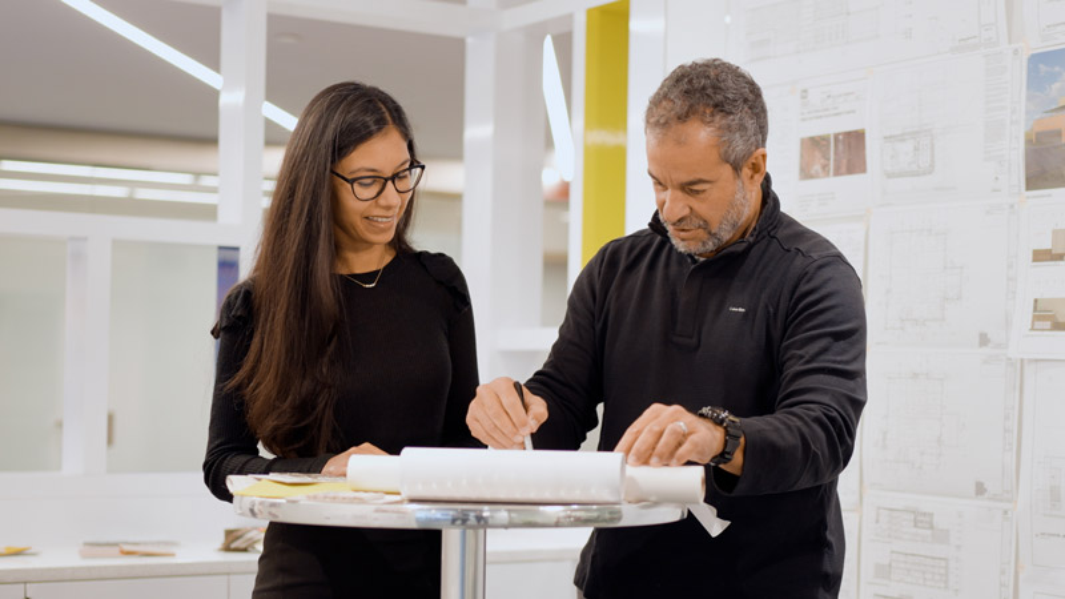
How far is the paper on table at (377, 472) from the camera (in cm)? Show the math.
Opposite edges: (346, 474), (400, 474)
True size ~ 6.3 cm
Size in the image = 400 - 346 = 54 px
Focal length ~ 1270 px
Distance = focal length * true size / size in the image = 1270 * 6.3 / 54 = 148.2 cm
